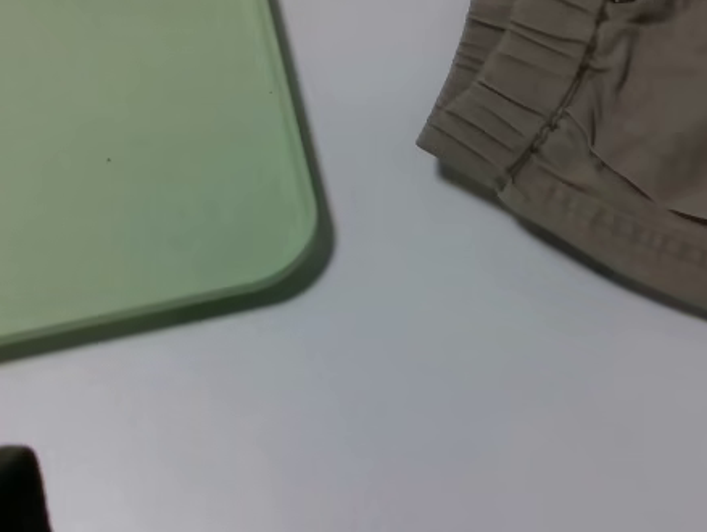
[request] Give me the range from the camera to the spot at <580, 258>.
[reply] 41.2 cm.
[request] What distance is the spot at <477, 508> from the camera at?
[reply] 36.0 cm.
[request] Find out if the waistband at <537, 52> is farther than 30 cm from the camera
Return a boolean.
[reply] True
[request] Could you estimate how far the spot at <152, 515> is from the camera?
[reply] 36.5 cm.
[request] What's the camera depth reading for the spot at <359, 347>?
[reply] 39.6 cm.
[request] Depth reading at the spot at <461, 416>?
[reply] 37.9 cm.
